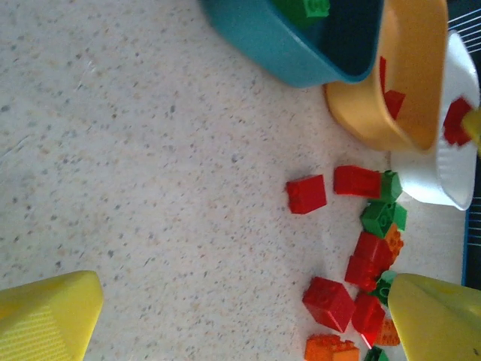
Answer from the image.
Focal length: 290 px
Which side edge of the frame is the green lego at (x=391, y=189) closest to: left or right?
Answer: Right
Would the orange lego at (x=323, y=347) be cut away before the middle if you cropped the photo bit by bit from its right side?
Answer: Yes
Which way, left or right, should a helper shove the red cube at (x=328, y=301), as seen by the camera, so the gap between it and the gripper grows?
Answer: Right
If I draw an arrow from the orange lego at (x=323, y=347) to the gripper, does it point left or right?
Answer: Left
